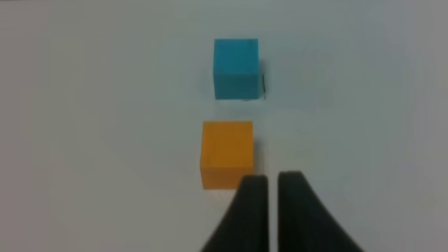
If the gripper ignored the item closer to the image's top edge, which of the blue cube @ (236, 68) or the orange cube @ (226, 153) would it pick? the orange cube
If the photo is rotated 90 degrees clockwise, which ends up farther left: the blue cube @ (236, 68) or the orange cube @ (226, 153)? the orange cube
